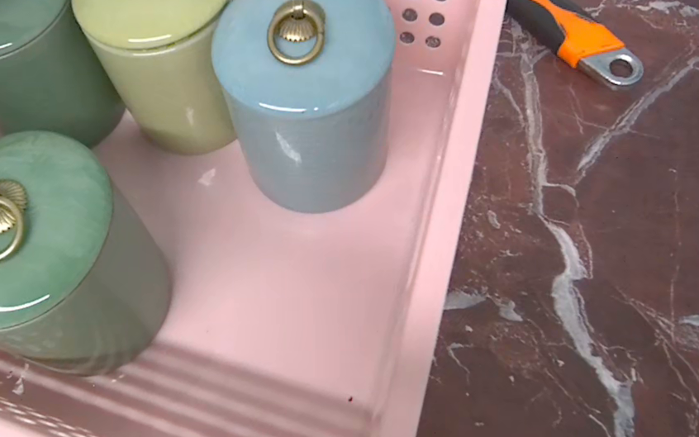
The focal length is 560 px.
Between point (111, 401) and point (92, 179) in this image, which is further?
point (111, 401)

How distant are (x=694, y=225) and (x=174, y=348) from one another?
268 mm

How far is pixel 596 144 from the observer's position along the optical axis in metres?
0.319

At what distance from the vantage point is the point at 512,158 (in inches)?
12.45

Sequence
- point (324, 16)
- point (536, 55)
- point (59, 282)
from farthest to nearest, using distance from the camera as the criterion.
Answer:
1. point (536, 55)
2. point (324, 16)
3. point (59, 282)

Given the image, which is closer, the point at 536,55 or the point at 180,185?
the point at 180,185

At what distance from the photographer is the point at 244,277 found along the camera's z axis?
0.937 feet

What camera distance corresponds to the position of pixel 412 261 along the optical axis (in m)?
0.285

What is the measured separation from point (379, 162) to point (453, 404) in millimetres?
115

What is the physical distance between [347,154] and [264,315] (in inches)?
3.39

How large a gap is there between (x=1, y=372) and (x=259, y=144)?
0.560 ft

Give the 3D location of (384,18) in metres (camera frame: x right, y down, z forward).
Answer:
(0.014, -0.080, 0.244)

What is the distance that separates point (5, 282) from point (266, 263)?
0.128m

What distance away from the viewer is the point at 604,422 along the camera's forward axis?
0.257 metres

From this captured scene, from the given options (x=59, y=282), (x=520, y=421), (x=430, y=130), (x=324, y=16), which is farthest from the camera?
(x=430, y=130)

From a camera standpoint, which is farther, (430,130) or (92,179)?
(430,130)

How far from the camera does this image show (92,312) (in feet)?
0.703

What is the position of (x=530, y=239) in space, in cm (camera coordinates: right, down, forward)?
(9.1, 1.0, 29.5)

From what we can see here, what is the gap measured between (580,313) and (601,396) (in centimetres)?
3.6

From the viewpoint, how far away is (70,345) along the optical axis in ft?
0.719

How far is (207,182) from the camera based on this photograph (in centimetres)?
31.0

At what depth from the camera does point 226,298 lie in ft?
0.923

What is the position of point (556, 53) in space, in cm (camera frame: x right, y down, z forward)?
(12.1, -9.1, 34.5)
